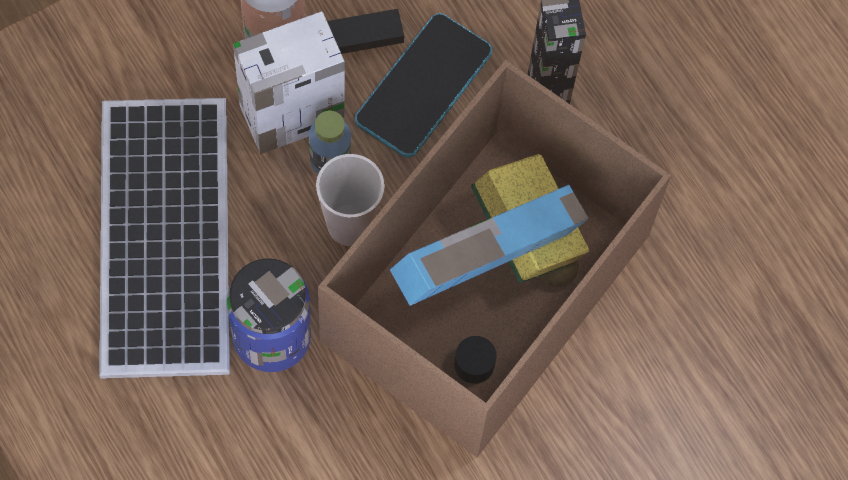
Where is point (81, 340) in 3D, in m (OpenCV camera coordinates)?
(-0.348, 0.102, 2.262)

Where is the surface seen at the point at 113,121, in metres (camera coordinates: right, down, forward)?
(-0.325, -0.124, 2.330)

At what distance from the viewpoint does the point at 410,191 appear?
217.2 centimetres

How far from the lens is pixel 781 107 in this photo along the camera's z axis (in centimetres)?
237.8

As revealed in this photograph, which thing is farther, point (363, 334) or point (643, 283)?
point (643, 283)

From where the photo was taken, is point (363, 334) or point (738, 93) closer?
point (363, 334)

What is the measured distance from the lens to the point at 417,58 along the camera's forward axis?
7.791ft

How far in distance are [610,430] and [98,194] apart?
1.911ft

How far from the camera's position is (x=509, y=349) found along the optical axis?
7.451ft

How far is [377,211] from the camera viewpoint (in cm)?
224.6

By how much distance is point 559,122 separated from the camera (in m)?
2.222

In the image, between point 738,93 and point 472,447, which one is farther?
point 738,93

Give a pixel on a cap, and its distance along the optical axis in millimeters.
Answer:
(475, 359), 2234 millimeters

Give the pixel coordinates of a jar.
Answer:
[269, 315]

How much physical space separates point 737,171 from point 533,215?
0.298 metres

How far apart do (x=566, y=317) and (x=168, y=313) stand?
0.411 meters

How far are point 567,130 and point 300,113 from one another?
27.7 centimetres

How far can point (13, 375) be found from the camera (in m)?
2.247

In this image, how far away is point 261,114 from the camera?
224.5 cm
